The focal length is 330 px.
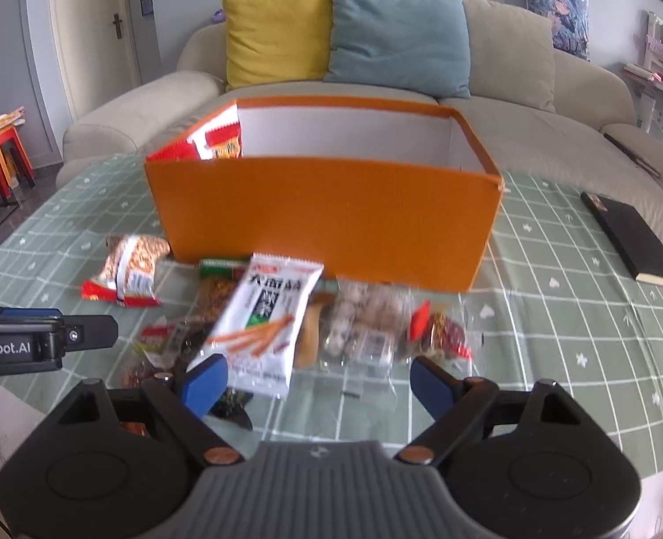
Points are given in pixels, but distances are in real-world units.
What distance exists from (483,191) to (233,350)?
0.200 metres

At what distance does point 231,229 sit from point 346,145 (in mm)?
220

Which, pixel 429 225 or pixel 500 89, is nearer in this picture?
pixel 429 225

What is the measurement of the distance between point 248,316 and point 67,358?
192 millimetres

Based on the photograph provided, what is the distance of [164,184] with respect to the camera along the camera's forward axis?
252 mm

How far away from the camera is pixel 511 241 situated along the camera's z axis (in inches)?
13.49

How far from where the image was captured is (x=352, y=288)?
0.270 meters

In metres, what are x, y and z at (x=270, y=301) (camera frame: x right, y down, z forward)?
(-0.044, 0.023, 0.235)

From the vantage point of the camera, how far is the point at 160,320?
0.262 m

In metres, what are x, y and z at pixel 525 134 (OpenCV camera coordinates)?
(0.446, -0.311, 0.620)

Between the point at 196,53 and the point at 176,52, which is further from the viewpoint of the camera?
the point at 176,52

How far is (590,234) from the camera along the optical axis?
1.177 ft

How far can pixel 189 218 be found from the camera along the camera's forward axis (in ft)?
0.894

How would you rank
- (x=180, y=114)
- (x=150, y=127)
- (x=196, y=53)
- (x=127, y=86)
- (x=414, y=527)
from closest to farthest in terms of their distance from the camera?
(x=414, y=527) → (x=150, y=127) → (x=180, y=114) → (x=196, y=53) → (x=127, y=86)

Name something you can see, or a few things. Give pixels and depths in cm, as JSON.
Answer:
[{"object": "white packet", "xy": [265, 328], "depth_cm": 21.4}]

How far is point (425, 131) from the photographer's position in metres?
0.386

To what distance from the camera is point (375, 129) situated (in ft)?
1.301

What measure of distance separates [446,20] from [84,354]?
114.4cm
